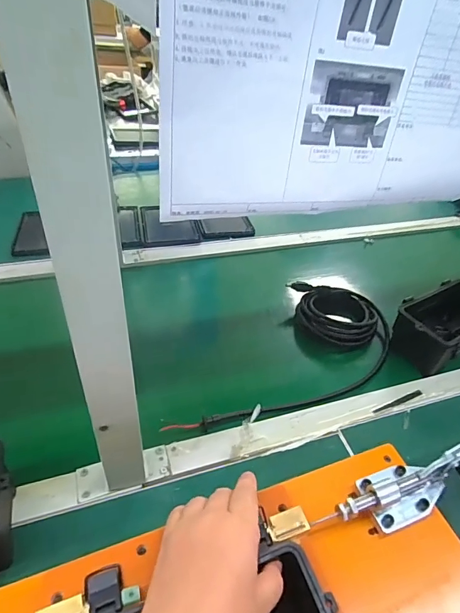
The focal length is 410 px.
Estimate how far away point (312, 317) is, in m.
0.60
